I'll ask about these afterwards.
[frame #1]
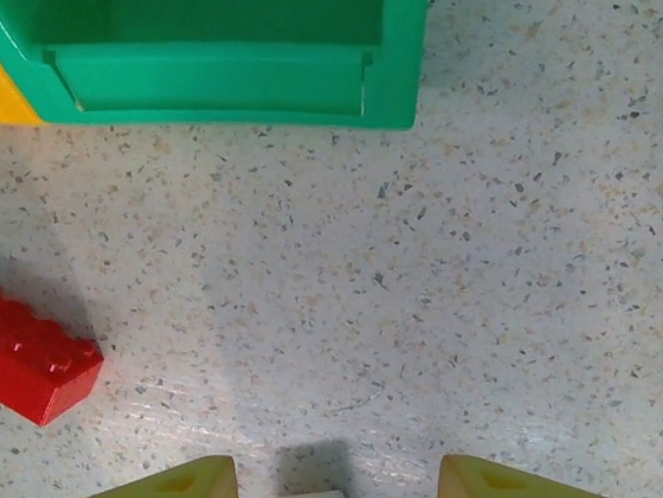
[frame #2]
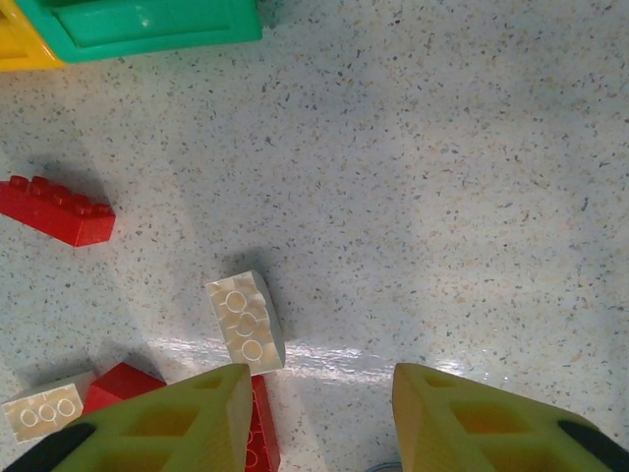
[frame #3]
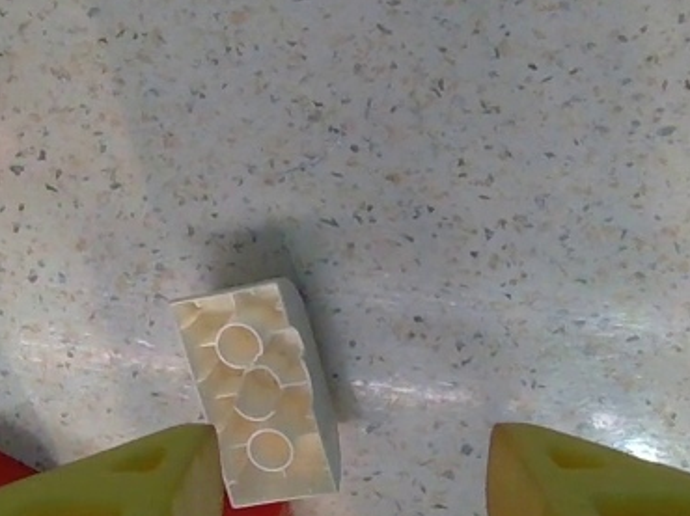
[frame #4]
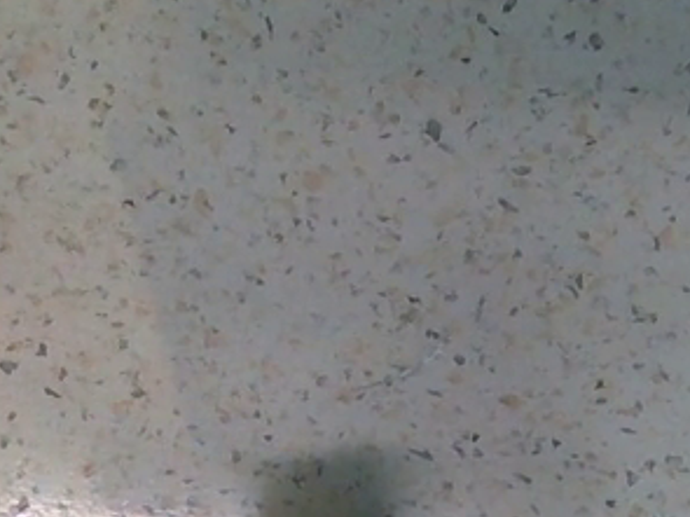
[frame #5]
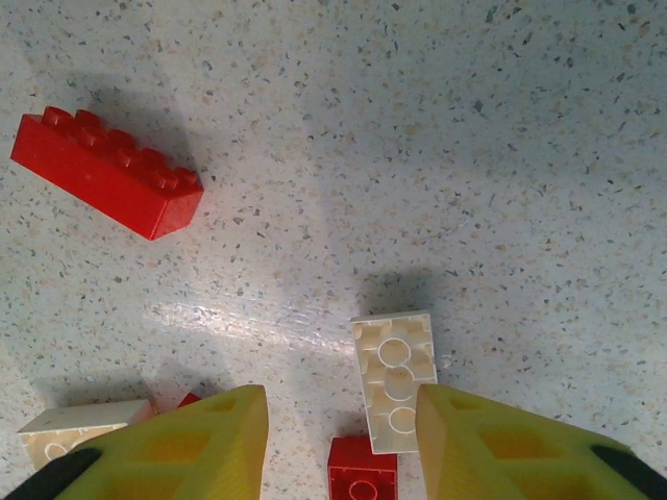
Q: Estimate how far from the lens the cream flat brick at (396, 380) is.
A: 169mm
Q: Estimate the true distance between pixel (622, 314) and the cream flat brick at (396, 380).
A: 100mm
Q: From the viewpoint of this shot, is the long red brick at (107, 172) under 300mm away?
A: Yes
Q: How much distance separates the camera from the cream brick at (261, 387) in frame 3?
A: 205mm
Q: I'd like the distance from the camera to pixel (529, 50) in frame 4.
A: 182mm
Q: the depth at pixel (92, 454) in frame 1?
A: 231mm
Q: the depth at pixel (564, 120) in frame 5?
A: 155mm
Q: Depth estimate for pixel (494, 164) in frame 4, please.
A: 186mm
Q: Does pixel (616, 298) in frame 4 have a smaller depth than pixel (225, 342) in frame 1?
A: Yes
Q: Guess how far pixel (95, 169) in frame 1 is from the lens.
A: 213mm
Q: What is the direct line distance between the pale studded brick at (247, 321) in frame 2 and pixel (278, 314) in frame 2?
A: 26mm
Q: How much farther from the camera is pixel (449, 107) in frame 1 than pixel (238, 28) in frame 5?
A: 31mm
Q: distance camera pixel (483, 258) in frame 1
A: 197mm
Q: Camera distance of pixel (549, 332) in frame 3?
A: 211mm
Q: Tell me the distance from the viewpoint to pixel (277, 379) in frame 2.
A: 263mm
